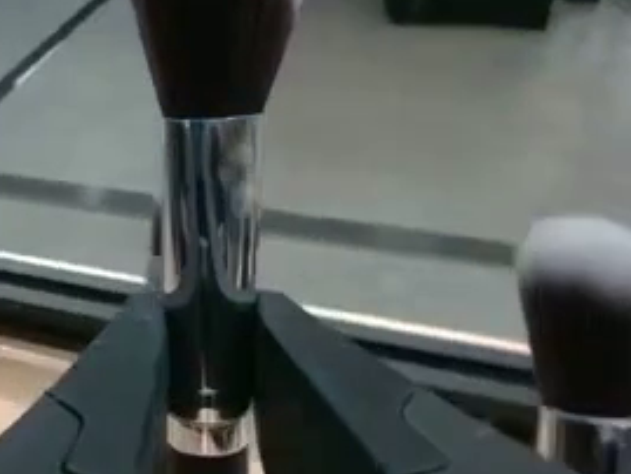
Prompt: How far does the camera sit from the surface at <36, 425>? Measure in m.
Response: about 0.06 metres

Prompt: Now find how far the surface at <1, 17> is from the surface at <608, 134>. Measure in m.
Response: about 1.91 metres

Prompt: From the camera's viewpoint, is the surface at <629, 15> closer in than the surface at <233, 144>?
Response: no

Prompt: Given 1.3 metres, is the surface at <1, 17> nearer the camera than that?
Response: no

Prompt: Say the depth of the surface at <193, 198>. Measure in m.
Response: about 0.09 metres

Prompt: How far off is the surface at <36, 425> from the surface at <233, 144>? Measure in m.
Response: about 0.04 metres

